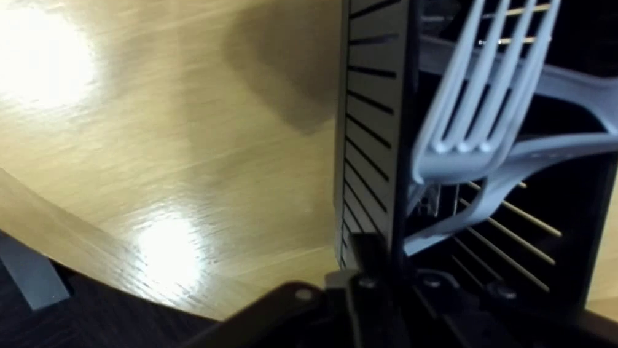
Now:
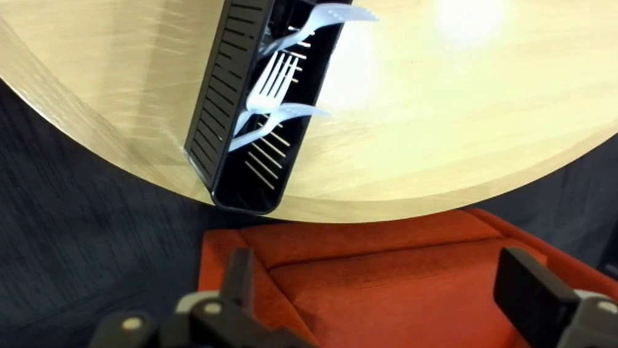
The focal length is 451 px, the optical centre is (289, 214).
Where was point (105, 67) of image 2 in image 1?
[83, 158]
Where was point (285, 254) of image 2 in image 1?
out of view
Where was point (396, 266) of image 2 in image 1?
out of view
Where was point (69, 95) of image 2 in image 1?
[40, 208]
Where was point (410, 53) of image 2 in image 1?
out of view
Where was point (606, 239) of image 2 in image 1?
out of view
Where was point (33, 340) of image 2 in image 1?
out of view
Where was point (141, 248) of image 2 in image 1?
hidden
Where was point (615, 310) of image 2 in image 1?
on the gripper
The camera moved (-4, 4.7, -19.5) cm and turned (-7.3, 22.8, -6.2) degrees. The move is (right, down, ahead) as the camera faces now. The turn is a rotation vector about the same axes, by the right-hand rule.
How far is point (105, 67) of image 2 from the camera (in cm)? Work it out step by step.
Same point in image 1: (83, 158)
Lens distortion: small
Without the rotation = (83, 158) rotated by (7.3, -22.8, 6.2) degrees = (-199, 24)
Parallax in x = -199 - 105 = -304 px
Pixels from centre = -199 - 289 = -488 px
Depth = (focal length * move right - pixels from centre * move ahead) / parallax = (451 * (-4) - (-488) * (-19.5)) / (-304) = (-1804 - 9516) / (-304) = -11320 / (-304) = 37.2 cm
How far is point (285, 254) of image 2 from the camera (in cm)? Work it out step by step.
Same point in image 1: out of view, so can't triangulate
Depth: about 83.3 cm
